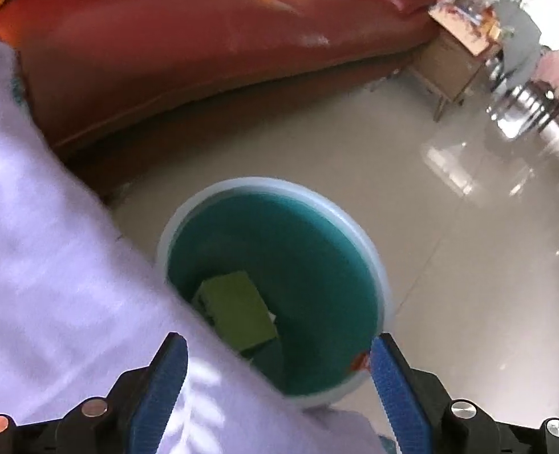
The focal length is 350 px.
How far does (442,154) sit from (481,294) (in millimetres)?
724

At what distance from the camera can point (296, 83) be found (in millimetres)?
891

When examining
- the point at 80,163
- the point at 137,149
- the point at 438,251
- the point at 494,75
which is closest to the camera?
the point at 80,163

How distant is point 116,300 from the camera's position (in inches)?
7.25

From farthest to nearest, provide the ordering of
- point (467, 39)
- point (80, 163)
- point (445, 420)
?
point (467, 39) → point (80, 163) → point (445, 420)

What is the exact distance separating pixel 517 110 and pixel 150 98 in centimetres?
373.8

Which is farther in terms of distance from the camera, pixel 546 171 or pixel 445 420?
pixel 546 171

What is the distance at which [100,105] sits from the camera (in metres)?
0.44

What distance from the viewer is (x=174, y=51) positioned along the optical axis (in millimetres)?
516

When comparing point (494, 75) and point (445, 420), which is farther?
point (494, 75)

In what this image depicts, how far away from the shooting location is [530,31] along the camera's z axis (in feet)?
7.33

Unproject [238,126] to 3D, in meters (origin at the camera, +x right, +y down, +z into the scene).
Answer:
(-0.100, -0.251, 0.844)

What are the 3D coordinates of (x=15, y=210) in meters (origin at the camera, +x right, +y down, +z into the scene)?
(-0.176, -0.015, 0.185)

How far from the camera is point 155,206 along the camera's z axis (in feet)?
2.65

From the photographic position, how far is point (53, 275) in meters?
0.18

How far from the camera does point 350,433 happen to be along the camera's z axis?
0.798ft

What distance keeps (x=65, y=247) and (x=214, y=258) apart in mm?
223

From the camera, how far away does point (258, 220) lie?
0.39 metres

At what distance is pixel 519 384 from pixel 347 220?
3.505 feet

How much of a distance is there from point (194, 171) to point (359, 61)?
2.196 feet

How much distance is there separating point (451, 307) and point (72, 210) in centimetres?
105.3

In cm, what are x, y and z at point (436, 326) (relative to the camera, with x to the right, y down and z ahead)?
(45.5, 28.0, 90.9)

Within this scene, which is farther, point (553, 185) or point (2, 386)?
point (553, 185)
